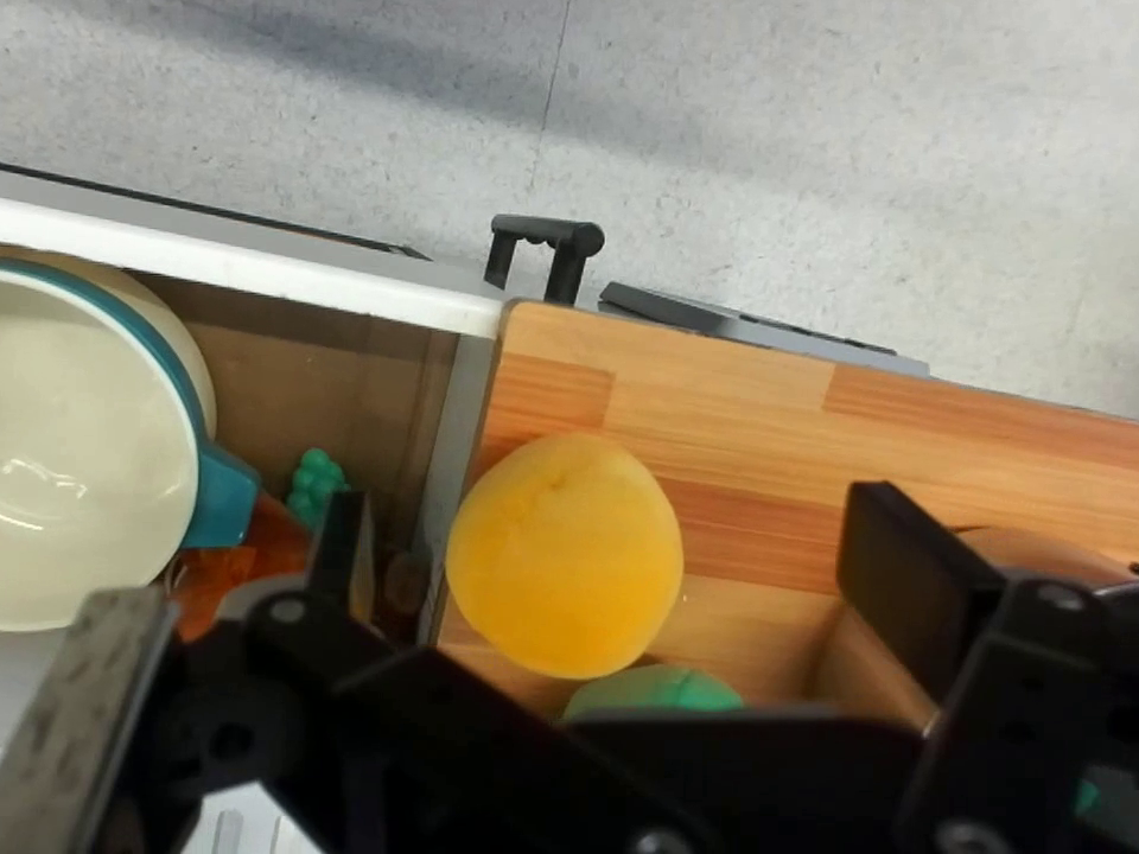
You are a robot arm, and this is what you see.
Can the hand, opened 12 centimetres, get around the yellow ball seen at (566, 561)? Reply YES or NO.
YES
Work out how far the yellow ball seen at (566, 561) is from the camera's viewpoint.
About 216 millimetres
